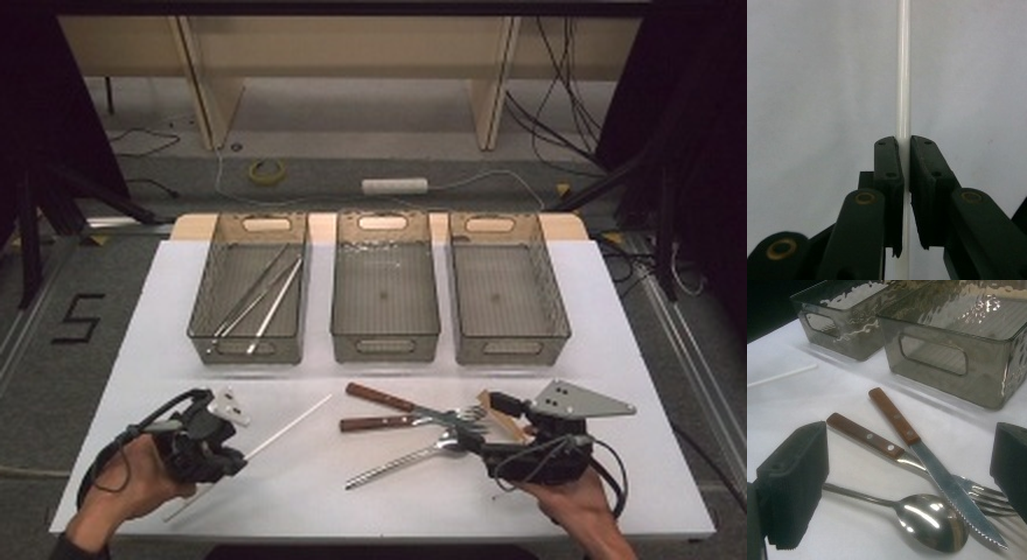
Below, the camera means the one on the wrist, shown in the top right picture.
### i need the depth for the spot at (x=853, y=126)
14.4 cm

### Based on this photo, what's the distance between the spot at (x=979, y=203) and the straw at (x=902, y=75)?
4.8 cm

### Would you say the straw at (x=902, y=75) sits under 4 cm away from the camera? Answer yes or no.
no

